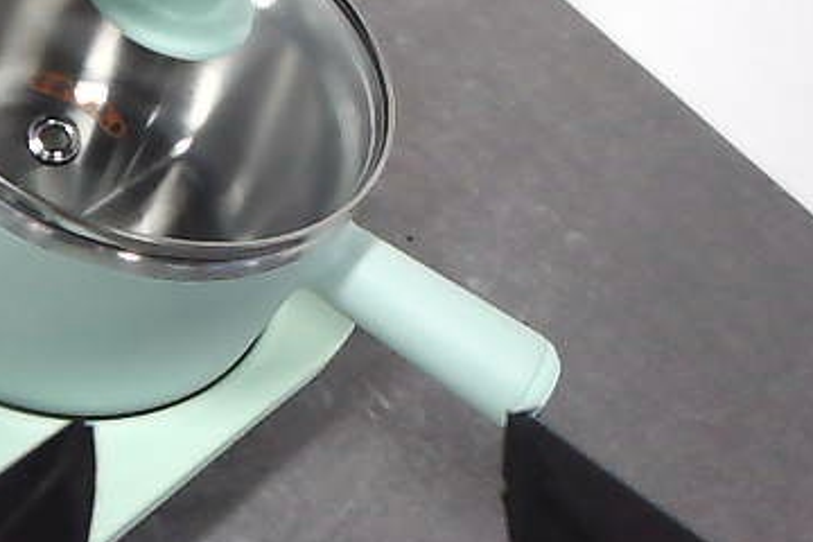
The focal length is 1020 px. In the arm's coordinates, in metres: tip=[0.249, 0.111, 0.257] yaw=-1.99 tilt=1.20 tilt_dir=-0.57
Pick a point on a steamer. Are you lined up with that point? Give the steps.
Steamer: pixel (77, 276)
Spot straight below the gripper: below the image
Gap right in the image ~ -0.021 m
Gap up in the image ~ 0.106 m
Image right, in the arm's axes = (cos(yaw), sin(yaw)) = (cos(-1.99), sin(-1.99)) = (-0.407, -0.913)
Image up, in the arm's axes = (-sin(yaw), cos(yaw)) = (0.913, -0.407)
Move = gap right * image right + gap up * image up = -0.021 * (-0.407, -0.913) + 0.106 * (0.913, -0.407) = (0.105, -0.024) m
New position = tip + move = (0.249, 0.111) + (0.105, -0.024) = (0.354, 0.087) m
Length of the move = sqrt(0.105**2 + (-0.024)**2) = 0.108 m
Lined up (within 0.02 m)? 0.108 >= 0.02, so no
